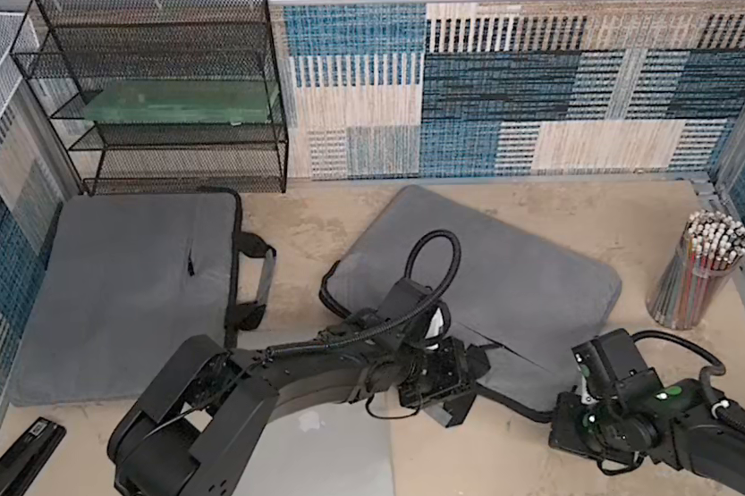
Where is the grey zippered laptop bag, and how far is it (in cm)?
(126, 282), 107.4 cm
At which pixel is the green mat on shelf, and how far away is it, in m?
(252, 102), 0.946 m
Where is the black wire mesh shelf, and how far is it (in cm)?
(147, 95), 99.7 cm
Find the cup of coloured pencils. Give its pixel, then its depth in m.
(712, 246), 0.902 m
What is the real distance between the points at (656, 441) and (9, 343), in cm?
93.0
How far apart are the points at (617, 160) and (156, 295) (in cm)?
85.0
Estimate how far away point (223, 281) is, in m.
1.084
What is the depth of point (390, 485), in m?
0.876
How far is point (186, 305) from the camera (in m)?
1.069
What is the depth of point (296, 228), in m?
1.167
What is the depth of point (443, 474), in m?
0.903
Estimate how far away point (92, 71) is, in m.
1.080
